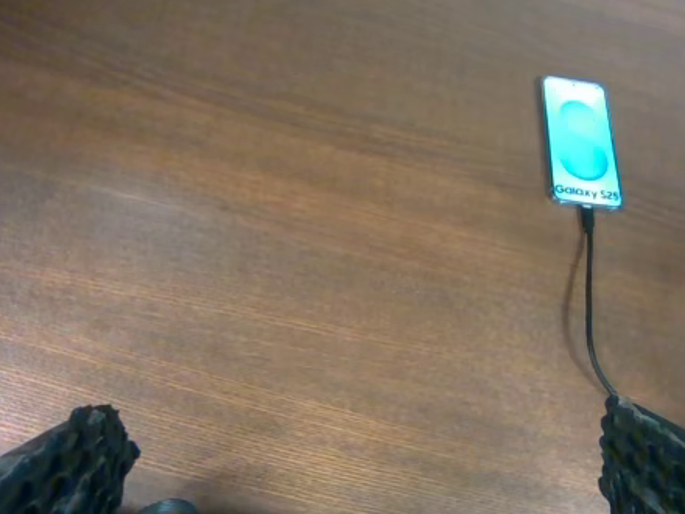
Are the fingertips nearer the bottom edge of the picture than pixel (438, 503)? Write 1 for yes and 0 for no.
0.
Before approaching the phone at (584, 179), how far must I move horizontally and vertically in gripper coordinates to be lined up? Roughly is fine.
20 cm right, then 8 cm down.
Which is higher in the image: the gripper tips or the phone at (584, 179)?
The phone at (584, 179).
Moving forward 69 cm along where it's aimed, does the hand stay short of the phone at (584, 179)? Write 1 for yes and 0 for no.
0
